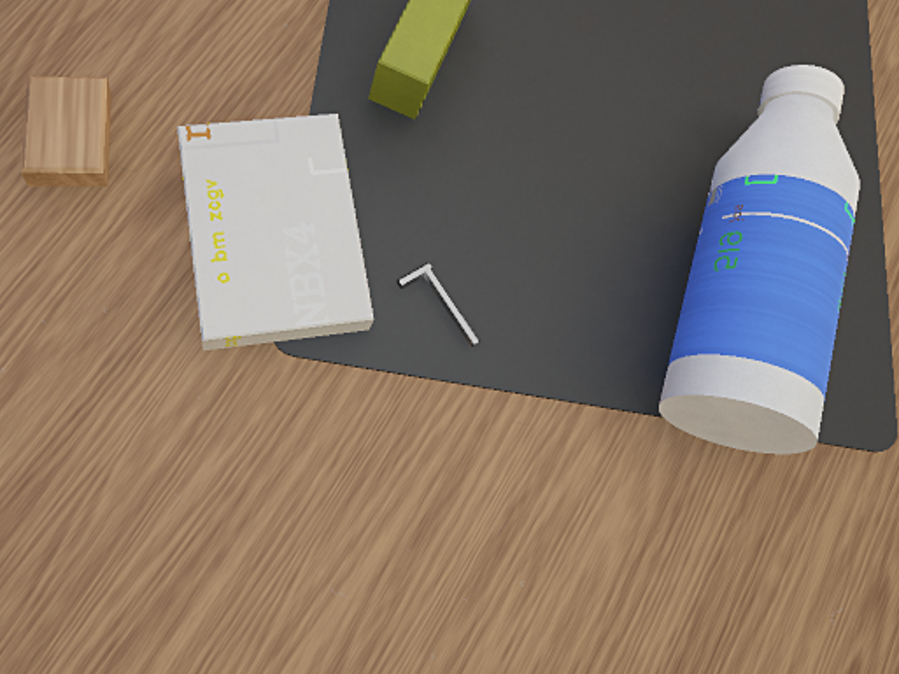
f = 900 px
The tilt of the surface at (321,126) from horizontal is 0°.
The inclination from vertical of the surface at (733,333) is 50°.
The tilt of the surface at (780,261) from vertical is 73°.
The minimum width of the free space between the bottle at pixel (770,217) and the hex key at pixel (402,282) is 68 millimeters.
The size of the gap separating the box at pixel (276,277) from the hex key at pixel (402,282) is 14 millimeters.
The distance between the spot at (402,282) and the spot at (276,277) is 49 millimeters.
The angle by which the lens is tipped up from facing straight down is 20°.
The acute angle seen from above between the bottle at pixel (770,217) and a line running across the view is 72°.
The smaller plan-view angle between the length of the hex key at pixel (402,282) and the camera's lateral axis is 56°.
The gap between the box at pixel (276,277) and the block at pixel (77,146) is 26 millimeters.
